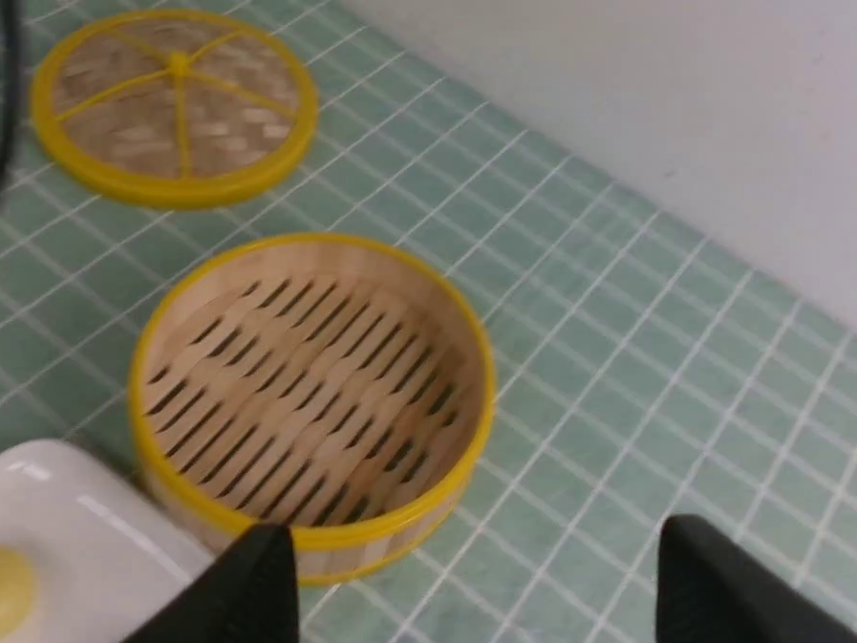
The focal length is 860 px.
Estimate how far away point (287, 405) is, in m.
0.567
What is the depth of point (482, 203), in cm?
75.6
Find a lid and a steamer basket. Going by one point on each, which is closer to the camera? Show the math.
Lid: at (174, 94), depth ≈ 71.5 cm
Steamer basket: at (313, 374), depth ≈ 58.5 cm
Comparison: 58.5 < 71.5
Closer to the camera: steamer basket
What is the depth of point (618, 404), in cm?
65.6
